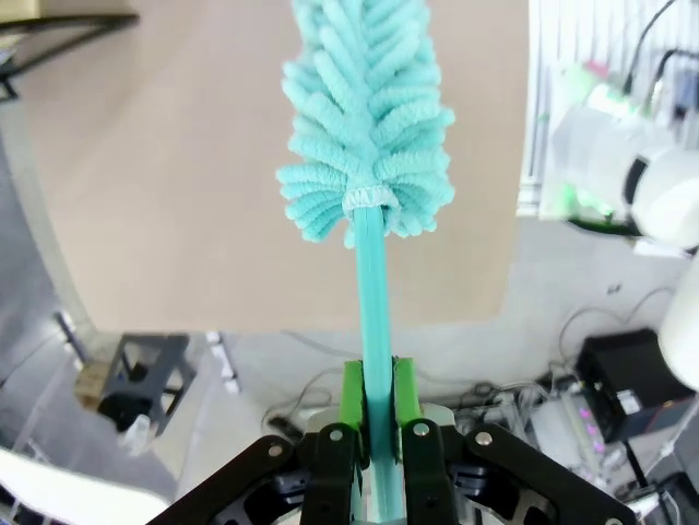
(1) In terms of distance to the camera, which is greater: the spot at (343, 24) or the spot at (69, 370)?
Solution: spot at (69, 370)
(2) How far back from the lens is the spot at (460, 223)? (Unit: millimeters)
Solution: 432
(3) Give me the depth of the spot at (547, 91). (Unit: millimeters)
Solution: 463
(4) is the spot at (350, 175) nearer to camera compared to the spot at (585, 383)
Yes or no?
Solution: yes
